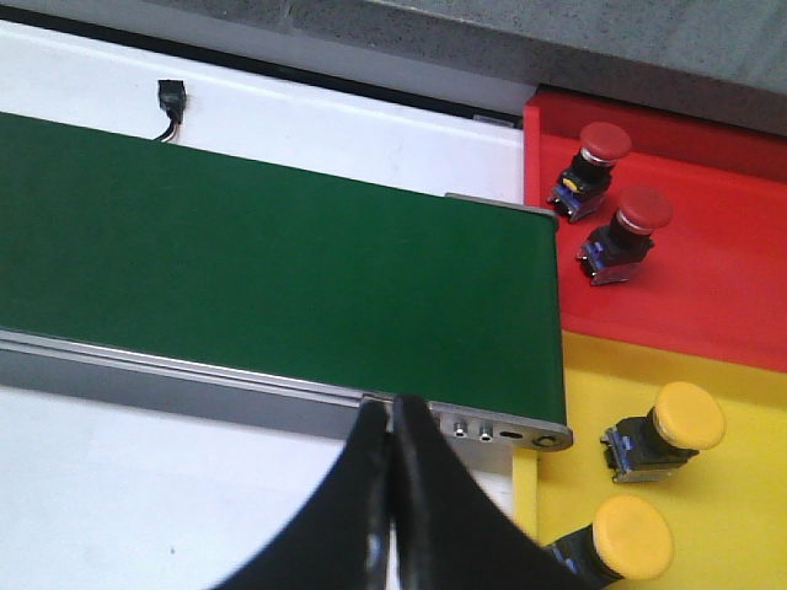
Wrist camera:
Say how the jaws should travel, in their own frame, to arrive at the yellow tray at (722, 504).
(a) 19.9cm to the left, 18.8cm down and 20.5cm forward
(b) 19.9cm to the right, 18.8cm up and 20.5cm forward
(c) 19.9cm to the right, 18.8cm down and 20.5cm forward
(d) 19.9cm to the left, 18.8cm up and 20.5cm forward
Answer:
c
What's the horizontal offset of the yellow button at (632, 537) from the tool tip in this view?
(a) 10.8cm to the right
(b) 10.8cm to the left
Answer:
a
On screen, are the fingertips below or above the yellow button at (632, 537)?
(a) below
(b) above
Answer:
b
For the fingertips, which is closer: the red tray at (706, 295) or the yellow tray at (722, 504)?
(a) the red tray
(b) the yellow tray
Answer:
b
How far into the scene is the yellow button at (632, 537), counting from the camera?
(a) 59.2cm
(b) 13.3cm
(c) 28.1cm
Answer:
c
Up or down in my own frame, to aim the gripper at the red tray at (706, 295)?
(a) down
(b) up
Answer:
a
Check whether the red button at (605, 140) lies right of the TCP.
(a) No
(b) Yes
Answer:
b
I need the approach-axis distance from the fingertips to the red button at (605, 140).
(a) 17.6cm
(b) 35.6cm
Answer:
b
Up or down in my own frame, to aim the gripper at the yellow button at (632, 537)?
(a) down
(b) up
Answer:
a
